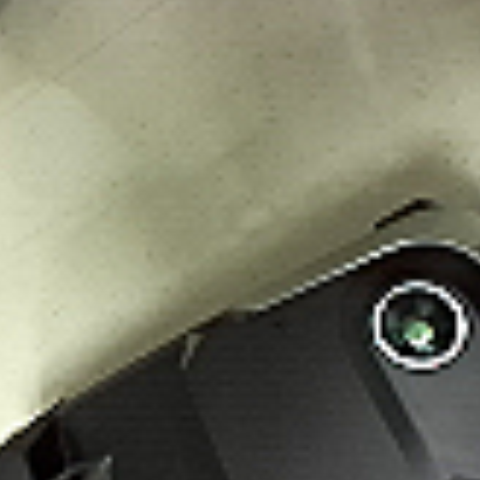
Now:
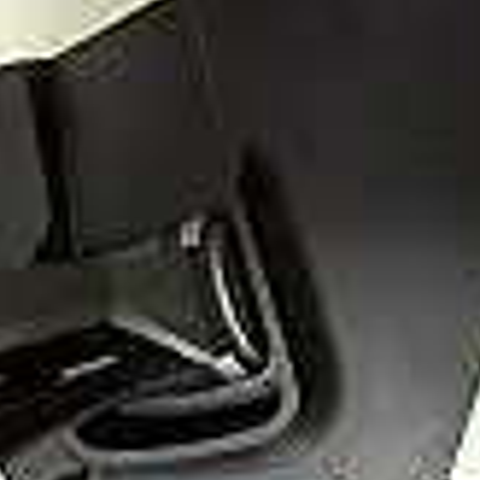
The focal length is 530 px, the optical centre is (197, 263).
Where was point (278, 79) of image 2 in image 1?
[253, 428]
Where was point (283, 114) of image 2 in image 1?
[268, 470]
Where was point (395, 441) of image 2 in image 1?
out of view
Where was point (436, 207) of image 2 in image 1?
out of view
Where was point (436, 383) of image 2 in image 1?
out of view
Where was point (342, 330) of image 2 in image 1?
out of view
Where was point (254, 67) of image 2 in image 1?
[225, 414]
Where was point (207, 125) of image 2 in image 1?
[188, 457]
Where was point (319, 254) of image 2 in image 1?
out of view
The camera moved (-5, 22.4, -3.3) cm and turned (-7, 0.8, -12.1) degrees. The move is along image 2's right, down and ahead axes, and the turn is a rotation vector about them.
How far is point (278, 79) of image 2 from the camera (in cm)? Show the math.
Same point in image 1: (253, 428)
Lens distortion: small
With the camera's turn undone = (253, 428) rotated by (7, -0.8, 12.1) degrees = (216, 367)
Disparity in y = 367 - 79 = 288 px
Pixels from centre = 367 - 263 = 104 px
Depth = (focal length * move down - pixels from centre * move ahead) / disparity = (530 * 22.4 - 104 * (-3.3)) / 288 = (11872 - (-343.2)) / 288 = 12215.2 / 288 = 42.4 cm
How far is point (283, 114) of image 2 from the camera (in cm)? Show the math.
Same point in image 1: (268, 470)
Lens distortion: small
With the camera's turn undone = (268, 470) rotated by (7, -0.8, 12.1) degrees = (221, 408)
Disparity in y = 408 - 114 = 294 px
Pixels from centre = 408 - 263 = 145 px
Depth = (focal length * move down - pixels from centre * move ahead) / disparity = (530 * 22.4 - 145 * (-3.3)) / 294 = (11872 - (-478.5)) / 294 = 12350.5 / 294 = 42.0 cm
